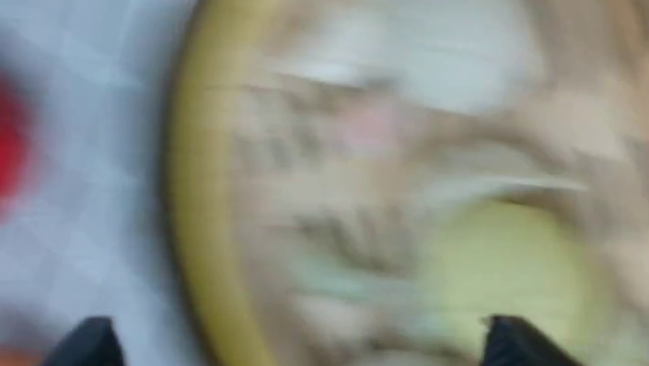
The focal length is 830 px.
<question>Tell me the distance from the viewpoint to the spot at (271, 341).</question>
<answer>0.312 meters, roughly.</answer>
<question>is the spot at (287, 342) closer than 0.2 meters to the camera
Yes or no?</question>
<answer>no</answer>
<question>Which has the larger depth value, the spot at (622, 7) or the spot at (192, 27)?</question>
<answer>The spot at (192, 27), it's more distant.</answer>
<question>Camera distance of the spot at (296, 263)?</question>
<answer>Roughly 0.311 meters from the viewpoint.</answer>
